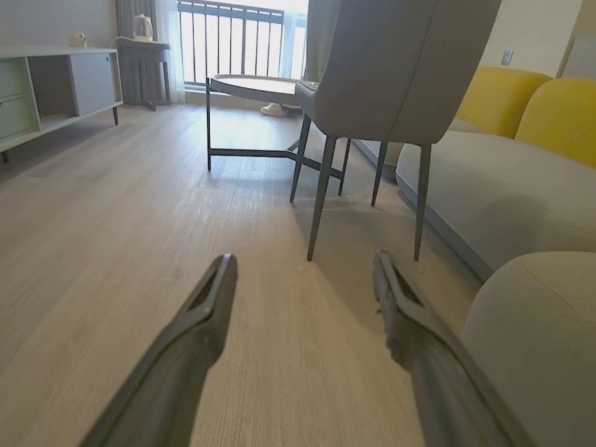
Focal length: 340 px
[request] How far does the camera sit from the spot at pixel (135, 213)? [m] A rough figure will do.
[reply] 1.4 m
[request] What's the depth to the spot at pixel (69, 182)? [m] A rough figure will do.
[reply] 1.6 m
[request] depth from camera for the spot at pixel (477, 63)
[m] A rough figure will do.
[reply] 0.9 m
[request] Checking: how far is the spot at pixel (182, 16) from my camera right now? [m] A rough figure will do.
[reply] 3.5 m
